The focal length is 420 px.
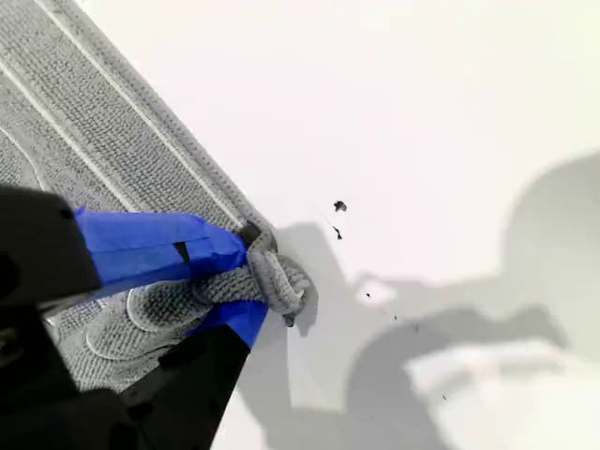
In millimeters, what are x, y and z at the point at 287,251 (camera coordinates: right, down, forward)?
(-5, 9, 142)

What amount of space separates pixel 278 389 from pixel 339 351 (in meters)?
0.030

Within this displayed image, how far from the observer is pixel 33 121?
0.148m

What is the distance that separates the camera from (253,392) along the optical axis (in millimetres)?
161

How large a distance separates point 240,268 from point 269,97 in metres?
0.054

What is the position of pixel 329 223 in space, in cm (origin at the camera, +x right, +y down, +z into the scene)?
(0.8, 0.0, 13.6)

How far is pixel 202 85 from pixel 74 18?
0.173ft

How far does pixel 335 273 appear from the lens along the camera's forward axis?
13.9 cm

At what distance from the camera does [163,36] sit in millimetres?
136

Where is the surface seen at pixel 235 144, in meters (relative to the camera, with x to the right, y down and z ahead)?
(-0.022, -0.026, 0.138)

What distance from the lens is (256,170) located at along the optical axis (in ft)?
0.452

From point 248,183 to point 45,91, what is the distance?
7.9 centimetres

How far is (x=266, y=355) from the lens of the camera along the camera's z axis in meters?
0.156

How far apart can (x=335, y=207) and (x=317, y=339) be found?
47mm

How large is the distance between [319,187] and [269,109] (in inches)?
1.13

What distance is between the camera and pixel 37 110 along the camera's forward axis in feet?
0.485

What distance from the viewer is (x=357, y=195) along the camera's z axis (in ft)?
0.431

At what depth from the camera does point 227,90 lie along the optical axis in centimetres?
13.5
